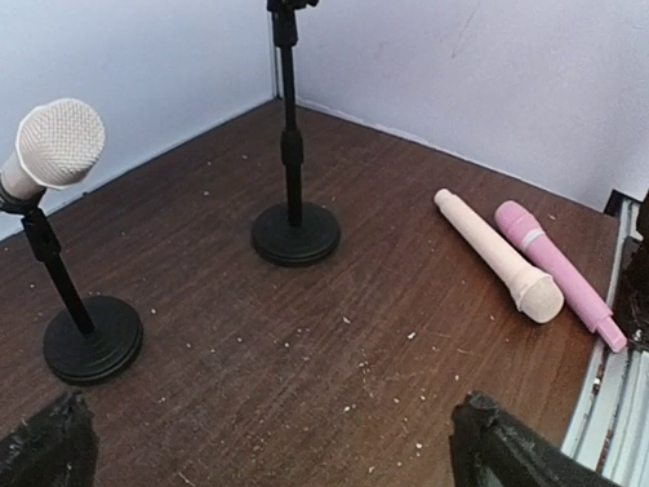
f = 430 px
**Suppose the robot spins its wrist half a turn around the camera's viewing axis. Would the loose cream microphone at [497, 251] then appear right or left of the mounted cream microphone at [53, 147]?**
Left.

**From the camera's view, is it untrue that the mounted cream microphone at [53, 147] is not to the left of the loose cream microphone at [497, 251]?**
Yes.

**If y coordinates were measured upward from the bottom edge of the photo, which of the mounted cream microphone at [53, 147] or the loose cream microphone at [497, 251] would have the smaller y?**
The loose cream microphone.

